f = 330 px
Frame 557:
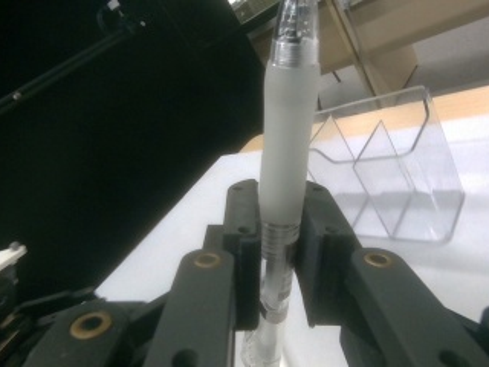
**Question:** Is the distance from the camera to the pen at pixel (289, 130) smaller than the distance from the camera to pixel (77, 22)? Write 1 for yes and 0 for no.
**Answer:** 1

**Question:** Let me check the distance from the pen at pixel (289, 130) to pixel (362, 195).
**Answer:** about 7.8 inches

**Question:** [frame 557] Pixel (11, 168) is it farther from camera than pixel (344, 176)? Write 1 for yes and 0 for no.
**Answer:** 1

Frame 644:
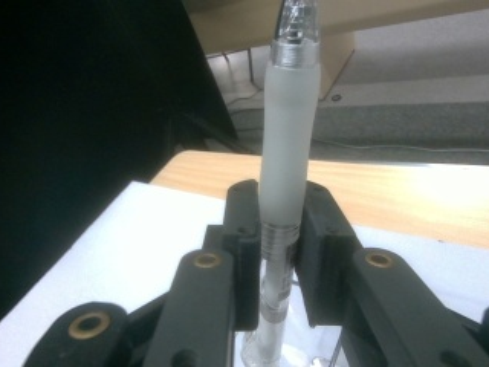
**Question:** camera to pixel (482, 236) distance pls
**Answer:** about 10.4 inches

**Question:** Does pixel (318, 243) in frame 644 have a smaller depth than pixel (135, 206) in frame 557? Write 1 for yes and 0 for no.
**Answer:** 1

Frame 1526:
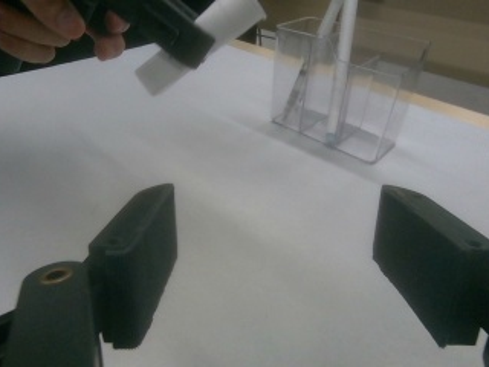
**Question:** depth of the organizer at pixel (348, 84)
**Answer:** about 11.4 inches

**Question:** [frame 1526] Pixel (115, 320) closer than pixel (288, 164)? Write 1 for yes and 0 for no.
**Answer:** 1

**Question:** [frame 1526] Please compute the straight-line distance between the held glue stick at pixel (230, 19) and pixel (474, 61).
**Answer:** about 62.9 inches

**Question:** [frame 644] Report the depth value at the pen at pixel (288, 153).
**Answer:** about 3.0 inches

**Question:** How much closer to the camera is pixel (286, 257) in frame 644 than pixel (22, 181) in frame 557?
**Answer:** 41.3 inches

